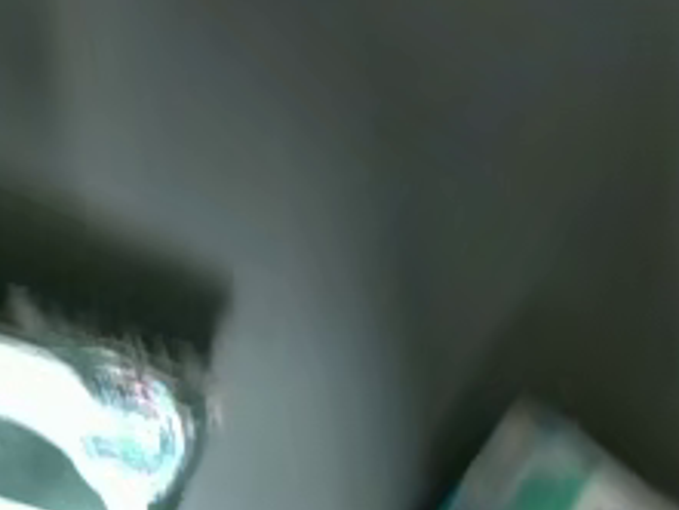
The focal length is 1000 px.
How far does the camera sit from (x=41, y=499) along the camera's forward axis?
14.7cm

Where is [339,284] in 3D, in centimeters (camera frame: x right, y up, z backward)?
(0.0, -0.5, -17.7)

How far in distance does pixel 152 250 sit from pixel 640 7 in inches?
3.87

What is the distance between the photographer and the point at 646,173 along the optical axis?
18.9cm

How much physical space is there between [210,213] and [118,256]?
17 mm

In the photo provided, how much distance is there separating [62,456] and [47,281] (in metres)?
0.03

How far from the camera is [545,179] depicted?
184 mm

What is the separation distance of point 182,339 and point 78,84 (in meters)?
0.04

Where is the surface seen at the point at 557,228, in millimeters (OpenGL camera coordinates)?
(41, 5, -186)

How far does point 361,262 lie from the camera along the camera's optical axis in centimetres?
17.7

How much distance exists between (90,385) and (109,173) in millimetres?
36

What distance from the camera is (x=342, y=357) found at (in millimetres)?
178

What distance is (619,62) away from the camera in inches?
7.28

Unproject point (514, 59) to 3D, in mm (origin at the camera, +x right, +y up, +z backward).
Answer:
(31, 34, -180)

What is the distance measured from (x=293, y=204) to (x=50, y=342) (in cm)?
4.7

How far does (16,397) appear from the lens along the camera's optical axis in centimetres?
14.5

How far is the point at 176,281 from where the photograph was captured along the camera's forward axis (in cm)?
16.9

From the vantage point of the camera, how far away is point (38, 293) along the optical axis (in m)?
0.16
